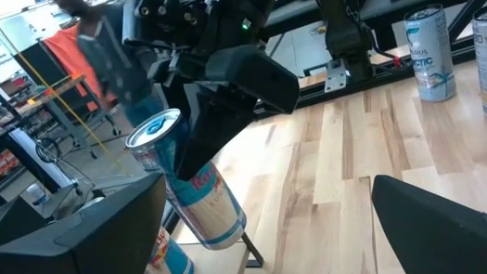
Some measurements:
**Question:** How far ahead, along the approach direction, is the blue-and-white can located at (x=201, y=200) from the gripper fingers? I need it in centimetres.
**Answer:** ~12.6 centimetres.

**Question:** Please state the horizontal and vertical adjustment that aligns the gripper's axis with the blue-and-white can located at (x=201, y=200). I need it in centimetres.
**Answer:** 4.6 centimetres left; 8.5 centimetres down.

